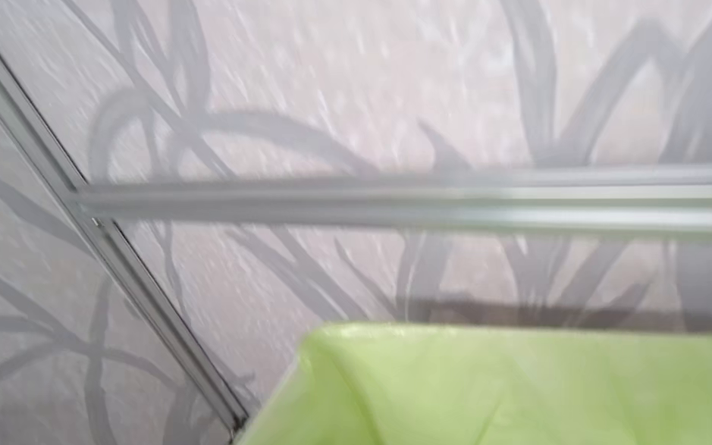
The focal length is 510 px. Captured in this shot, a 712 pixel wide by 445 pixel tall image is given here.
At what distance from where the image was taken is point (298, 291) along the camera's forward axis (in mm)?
579

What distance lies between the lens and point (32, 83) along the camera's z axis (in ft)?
2.098

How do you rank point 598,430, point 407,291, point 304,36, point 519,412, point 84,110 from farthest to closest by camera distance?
point 84,110 > point 407,291 > point 304,36 > point 519,412 > point 598,430

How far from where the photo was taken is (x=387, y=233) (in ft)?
1.475

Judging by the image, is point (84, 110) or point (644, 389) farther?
point (84, 110)

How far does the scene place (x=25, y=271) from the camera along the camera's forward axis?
67.4cm

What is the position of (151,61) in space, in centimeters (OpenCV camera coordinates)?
(-17.5, -12.7, 50.5)

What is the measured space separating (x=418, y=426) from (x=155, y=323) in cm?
49.8

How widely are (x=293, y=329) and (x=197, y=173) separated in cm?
20.1

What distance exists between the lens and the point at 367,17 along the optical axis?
35.4 cm

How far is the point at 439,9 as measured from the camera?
32.1 cm

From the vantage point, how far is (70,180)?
69.3 cm

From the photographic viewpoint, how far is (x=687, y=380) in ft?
0.868

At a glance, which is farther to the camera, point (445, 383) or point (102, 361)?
point (102, 361)

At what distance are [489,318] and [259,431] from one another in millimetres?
211

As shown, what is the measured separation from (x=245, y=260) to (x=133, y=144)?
0.518 feet

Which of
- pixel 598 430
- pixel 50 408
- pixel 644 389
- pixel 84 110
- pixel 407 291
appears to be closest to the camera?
pixel 644 389

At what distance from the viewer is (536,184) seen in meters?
0.315

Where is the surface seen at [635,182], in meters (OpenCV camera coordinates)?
(0.159, -0.021, 0.279)

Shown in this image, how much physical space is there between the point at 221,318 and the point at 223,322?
0.036 ft

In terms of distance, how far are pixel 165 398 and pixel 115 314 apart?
0.472 feet

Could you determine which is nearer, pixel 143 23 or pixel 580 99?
pixel 580 99

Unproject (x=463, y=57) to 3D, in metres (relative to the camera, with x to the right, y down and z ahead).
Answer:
(0.068, -0.092, 0.327)
